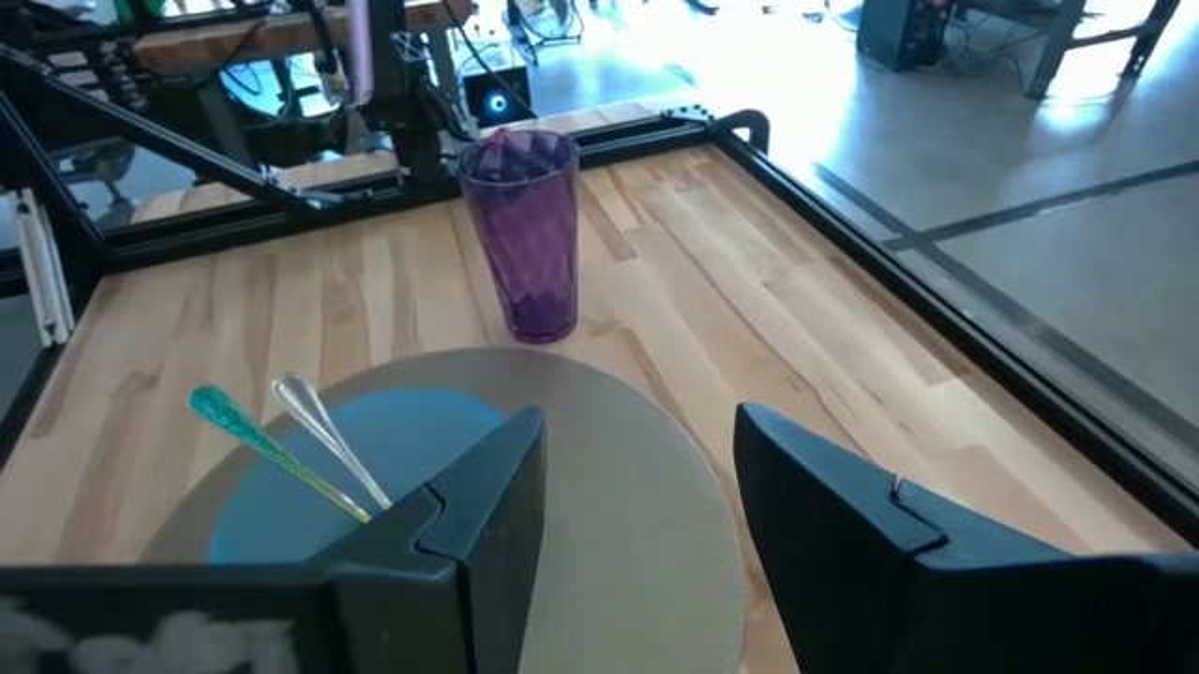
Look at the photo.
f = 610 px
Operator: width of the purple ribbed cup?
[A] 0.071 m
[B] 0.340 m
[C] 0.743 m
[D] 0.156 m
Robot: A
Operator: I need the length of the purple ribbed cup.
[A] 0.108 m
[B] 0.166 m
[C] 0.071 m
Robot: B
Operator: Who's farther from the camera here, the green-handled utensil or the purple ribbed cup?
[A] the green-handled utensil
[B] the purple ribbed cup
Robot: B
